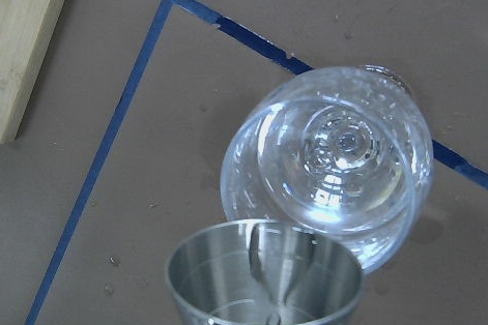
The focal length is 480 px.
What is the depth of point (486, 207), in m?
0.319
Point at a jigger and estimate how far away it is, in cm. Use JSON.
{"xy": [266, 291], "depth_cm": 21.2}
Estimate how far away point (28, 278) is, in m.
0.482
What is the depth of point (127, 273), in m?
0.437
